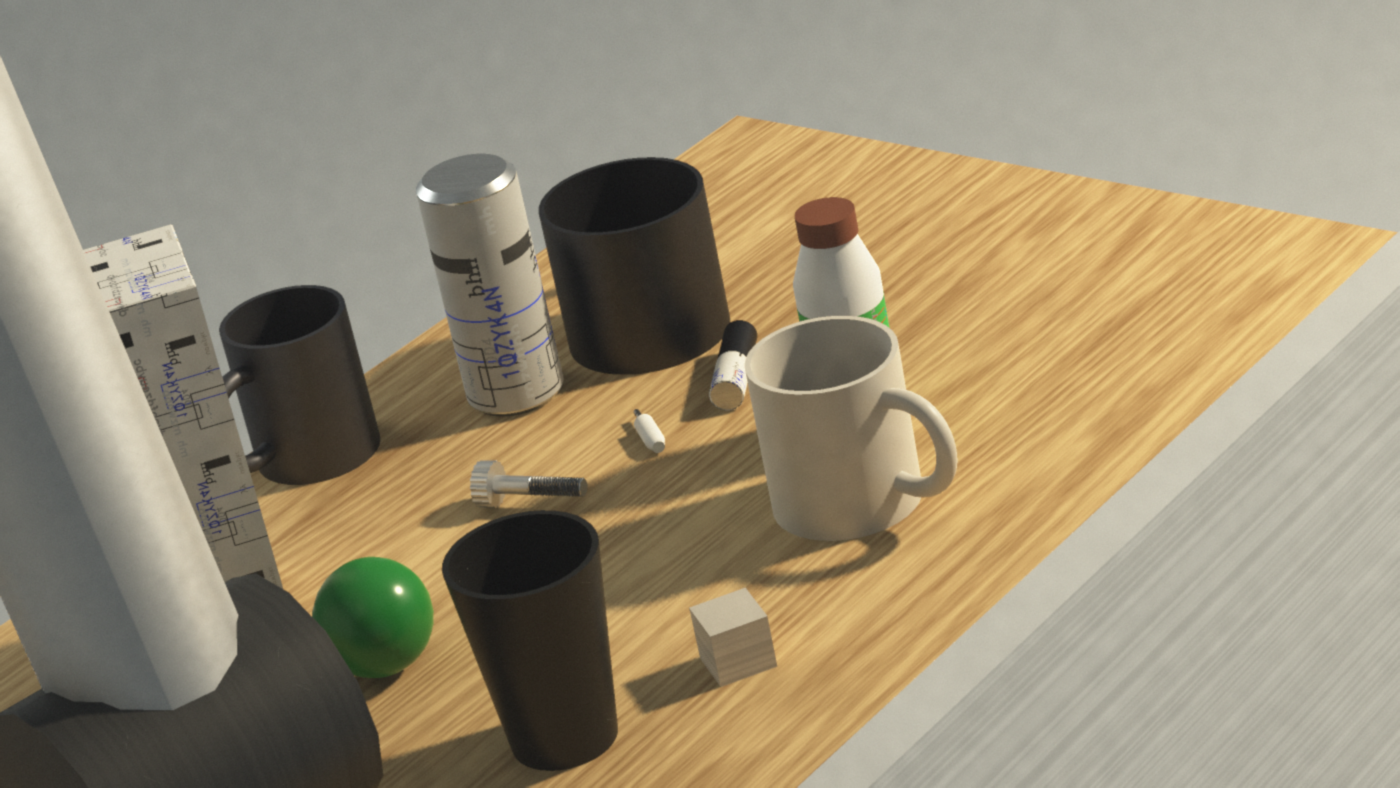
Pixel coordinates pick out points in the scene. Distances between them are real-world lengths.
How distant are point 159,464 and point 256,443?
1.473ft

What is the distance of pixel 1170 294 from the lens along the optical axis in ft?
5.543

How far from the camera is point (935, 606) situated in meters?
1.474

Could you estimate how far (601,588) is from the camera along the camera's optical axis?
1.390 metres

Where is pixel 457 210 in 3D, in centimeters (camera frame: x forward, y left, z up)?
(163.8, 12.4, 9.4)

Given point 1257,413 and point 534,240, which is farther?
point 534,240

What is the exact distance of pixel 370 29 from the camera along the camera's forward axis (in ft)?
13.815

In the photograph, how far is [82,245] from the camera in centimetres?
377.9

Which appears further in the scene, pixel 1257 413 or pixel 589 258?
pixel 589 258

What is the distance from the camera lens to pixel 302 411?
165.6 cm

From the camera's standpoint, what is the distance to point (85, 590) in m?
1.215

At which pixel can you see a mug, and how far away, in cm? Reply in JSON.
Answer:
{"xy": [842, 432], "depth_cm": 150.8}

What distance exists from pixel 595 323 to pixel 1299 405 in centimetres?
64.3

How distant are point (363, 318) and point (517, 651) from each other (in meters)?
2.135

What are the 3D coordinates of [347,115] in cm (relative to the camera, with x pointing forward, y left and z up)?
(397.5, 43.8, 34.6)

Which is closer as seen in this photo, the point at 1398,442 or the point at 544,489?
the point at 1398,442

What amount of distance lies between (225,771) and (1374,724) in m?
0.441

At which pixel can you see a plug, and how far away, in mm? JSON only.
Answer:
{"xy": [649, 432], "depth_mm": 1640}

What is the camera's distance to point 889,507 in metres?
1.535
